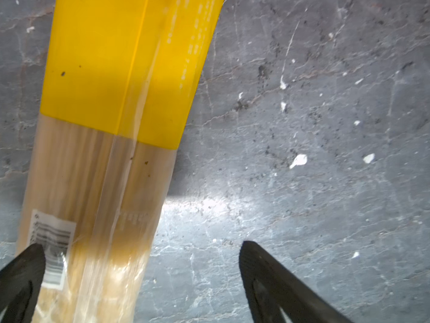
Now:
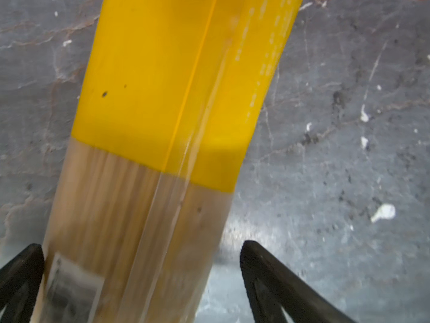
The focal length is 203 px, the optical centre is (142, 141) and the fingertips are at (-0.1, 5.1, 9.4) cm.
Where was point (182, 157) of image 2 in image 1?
[130, 123]
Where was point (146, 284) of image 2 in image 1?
[108, 224]
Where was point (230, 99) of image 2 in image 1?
[165, 75]
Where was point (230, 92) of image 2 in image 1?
[164, 70]
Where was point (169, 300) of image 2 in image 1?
[127, 234]
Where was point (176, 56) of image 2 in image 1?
[120, 40]
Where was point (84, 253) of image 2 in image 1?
[58, 206]
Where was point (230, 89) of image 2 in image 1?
[164, 66]
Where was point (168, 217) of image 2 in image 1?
[122, 170]
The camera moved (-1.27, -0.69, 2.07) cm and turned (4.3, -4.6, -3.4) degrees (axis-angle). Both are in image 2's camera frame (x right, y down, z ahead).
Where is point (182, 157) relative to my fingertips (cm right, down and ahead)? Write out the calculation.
In image 1: (130, 123)
Lens distortion: small
Corrected for the turn = (130, 123) rotated by (-4.3, 4.6, 3.4) degrees = (147, 138)
Parallax in x = 147 - 182 = -35 px
Pixels from centre = 147 - 142 = 5 px
Depth = (focal length * move right - pixels from centre * move ahead) / parallax = (203 * (-1.27) - 5 * 2.07) / (-35) = (-257.81 - 10.35) / (-35) = -268.16 / (-35) = 7.7 cm
Right of the camera = (x - centre x) * depth / focal length = (182 - 142) * 7.7 / 203 = 1.5 cm
Down from the camera = (y - centre y) * depth / focal length = (157 - 141) * 7.7 / 203 = 0.6 cm
Offset = (right, down, depth) - fingertips = (1.5, 0.6, 7.7) - (-0.1, 5.1, 9.4) = (1.6, -4.5, -1.7) cm
Between the fingers? no
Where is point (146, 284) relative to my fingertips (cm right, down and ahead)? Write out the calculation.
In image 1: (108, 224)
Lens distortion: small
Corrected for the turn = (108, 224) rotated by (-4.3, 4.6, 3.4) degrees = (118, 240)
Parallax in y = 240 - 284 = -44 px
Pixels from centre = 240 - 141 = 99 px
Depth = (focal length * move down - pixels from centre * move ahead) / parallax = (203 * (-0.69) - 99 * 2.07) / (-44) = (-140.07 - 204.93) / (-44) = -345 / (-44) = 7.8 cm
Right of the camera ~ 0.1 cm
Down from the camera ~ 5.2 cm
Offset = (right, down, depth) - fingertips = (0.1, 5.2, 7.8) - (-0.1, 5.1, 9.4) = (0.2, 0.1, -1.6) cm
Between the fingers? yes
